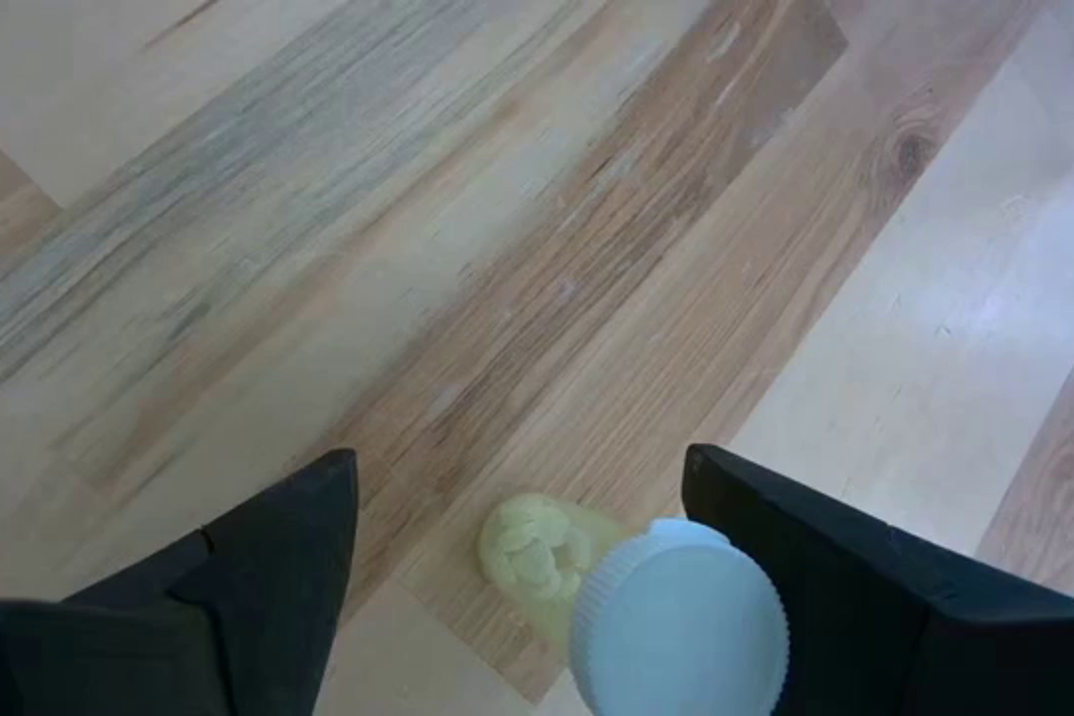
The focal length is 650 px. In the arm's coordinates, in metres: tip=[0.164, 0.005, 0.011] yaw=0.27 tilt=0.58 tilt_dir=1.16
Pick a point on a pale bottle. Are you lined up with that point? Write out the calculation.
Pale bottle: pixel (665, 617)
Spot straight below the gripper: (467, 467)
Offset right in the picture ≈ -0.007 m (as if seen from straight overhead; perspective puts the point's pixel right of the landing spot)
Offset up in the picture ≈ -0.010 m
Picture right, in the arm's axes = (cos(yaw), sin(yaw)) = (cos(0.27), sin(0.27)) = (0.964, 0.267)
Picture up, in the arm's axes = (-sin(yaw), cos(yaw)) = (-0.267, 0.964)
Move = offset right × picture right + offset up × picture up = -0.007 × (0.964, 0.267) + (-0.010) × (-0.267, 0.964) = (-0.004, -0.012) m
Goal = tip + move = (0.164, 0.005) + (-0.004, -0.012) = (0.160, -0.007) m
Distance to move = √((-0.004)² + (-0.012)²) = 0.013 m
Lined up (within 0.02 m)? 0.013 < 0.02, so yes
